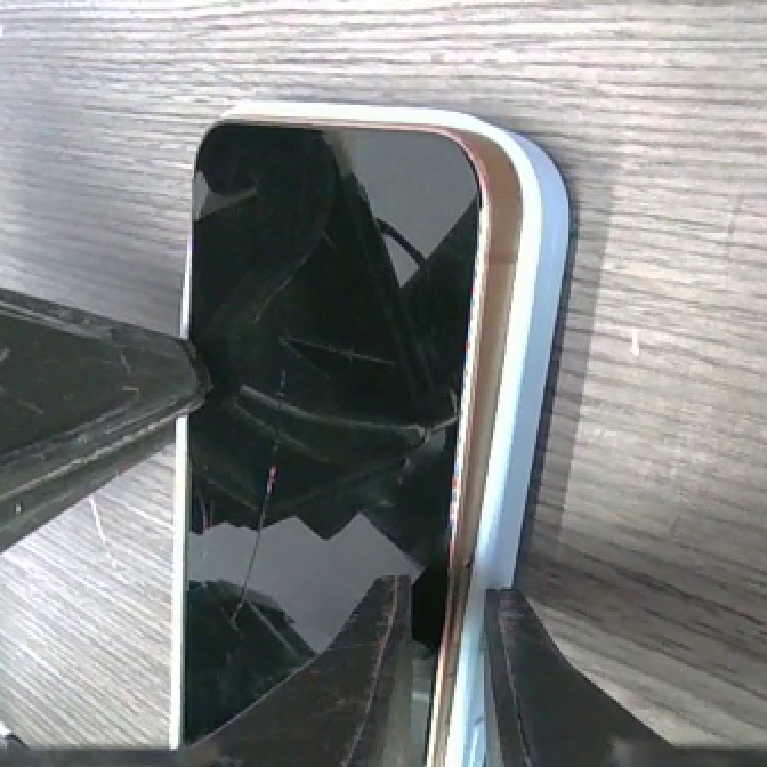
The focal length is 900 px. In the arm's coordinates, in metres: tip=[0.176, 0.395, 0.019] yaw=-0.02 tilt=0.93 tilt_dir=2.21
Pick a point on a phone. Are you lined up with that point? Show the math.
Phone: pixel (325, 373)
Going straight down, the gripper lands at: (447, 613)
Error right in the picture ~ -0.025 m
Error up in the picture ~ 0.040 m
Picture right, in the arm's axes = (cos(yaw), sin(yaw)) = (cos(-0.02), sin(-0.02)) = (1.000, -0.020)
Picture up, in the arm's axes = (-sin(yaw), cos(yaw)) = (0.020, 1.000)
Move = error right * picture right + error up * picture up = -0.025 * (1.000, -0.020) + 0.040 * (0.020, 1.000) = (-0.024, 0.041) m
Target = tip + move = (0.176, 0.395) + (-0.024, 0.041) = (0.152, 0.436) m
Length of the move = sqrt((-0.024)**2 + 0.041**2) = 0.048 m
Lined up (within 0.02 m)? 0.048 >= 0.02, so no
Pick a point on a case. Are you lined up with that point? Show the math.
Case: pixel (533, 325)
Going straight down, the gripper lands at: (447, 613)
Error right in the picture ~ 0.015 m
Error up in the picture ~ 0.047 m
Picture right, in the arm's axes = (cos(yaw), sin(yaw)) = (cos(-0.02), sin(-0.02)) = (1.000, -0.020)
Picture up, in the arm's axes = (-sin(yaw), cos(yaw)) = (0.020, 1.000)
Move = error right * picture right + error up * picture up = 0.015 * (1.000, -0.020) + 0.047 * (0.020, 1.000) = (0.016, 0.047) m
Target = tip + move = (0.176, 0.395) + (0.016, 0.047) = (0.192, 0.442) m
Length of the move = sqrt(0.016**2 + 0.047**2) = 0.050 m
Lined up (within 0.02 m)? 0.050 >= 0.02, so no
